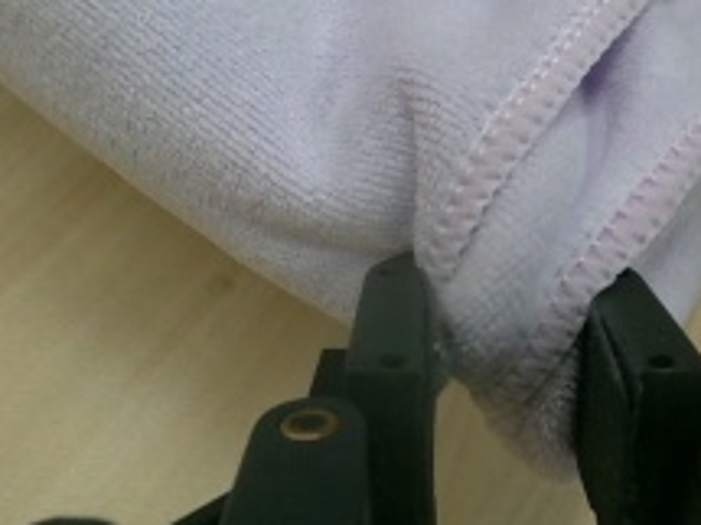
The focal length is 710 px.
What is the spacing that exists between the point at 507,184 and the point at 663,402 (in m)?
0.035

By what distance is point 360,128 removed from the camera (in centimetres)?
10.7

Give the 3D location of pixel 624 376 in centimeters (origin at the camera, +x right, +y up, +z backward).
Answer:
(3.0, -1.3, -7.5)

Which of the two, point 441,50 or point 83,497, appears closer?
point 441,50

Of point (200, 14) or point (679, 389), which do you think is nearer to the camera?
point (679, 389)

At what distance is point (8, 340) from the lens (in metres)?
0.170

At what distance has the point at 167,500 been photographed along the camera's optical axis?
160 mm

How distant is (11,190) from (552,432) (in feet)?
0.494

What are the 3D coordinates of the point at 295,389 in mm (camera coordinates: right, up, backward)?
(-13, -31, -176)

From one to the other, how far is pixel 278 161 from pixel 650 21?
0.215 ft

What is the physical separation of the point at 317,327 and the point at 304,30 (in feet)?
0.283

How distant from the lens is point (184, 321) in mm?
179

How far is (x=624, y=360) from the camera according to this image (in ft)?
0.249

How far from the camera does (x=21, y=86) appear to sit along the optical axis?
0.422 feet

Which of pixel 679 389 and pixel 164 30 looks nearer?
pixel 679 389

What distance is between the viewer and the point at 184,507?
6.29 inches

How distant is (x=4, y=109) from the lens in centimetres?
19.7

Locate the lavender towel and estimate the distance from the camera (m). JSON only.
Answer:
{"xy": [278, 73], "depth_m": 0.112}
